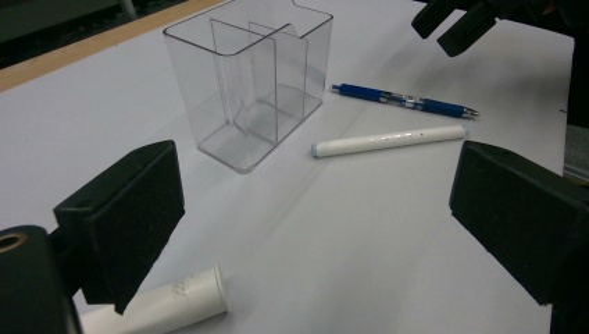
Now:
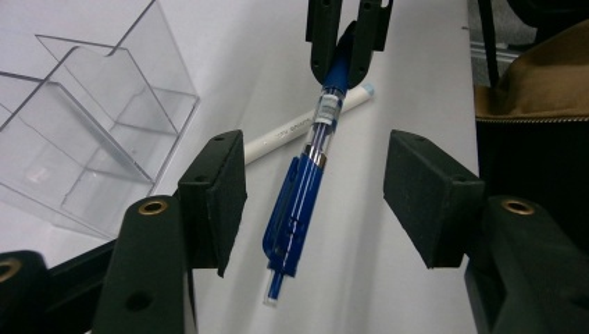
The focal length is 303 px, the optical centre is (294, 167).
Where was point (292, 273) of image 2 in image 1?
moved
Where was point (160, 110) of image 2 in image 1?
[302, 93]
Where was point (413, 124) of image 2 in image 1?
hidden
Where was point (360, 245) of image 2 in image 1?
[436, 236]
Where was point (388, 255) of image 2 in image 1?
[461, 251]
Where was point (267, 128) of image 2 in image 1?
[372, 135]
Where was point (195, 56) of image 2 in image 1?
hidden
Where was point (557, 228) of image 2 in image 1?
on the gripper
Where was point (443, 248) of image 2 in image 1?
on the gripper
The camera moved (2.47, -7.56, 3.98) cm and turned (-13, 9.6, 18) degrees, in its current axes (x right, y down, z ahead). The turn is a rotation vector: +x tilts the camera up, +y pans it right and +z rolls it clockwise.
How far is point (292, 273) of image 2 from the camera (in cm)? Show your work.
Same point in image 1: it moved, so can't triangulate
Depth ~ 10.0 cm
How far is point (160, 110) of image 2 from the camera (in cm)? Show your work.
Same point in image 1: (302, 93)
Lens distortion: small
Without the rotation = (302, 93) rotated by (13, -9.6, -18) degrees = (213, 23)
Disparity in y = 23 - 110 = -87 px
Pixels from centre = 23 - 167 = -144 px
Depth = (focal length * move down - pixels from centre * move ahead) / disparity = (303 * (-7.56) - (-144) * 3.98) / (-87) = (-2290.68 - (-573.12)) / (-87) = -1717.56 / (-87) = 19.7 cm
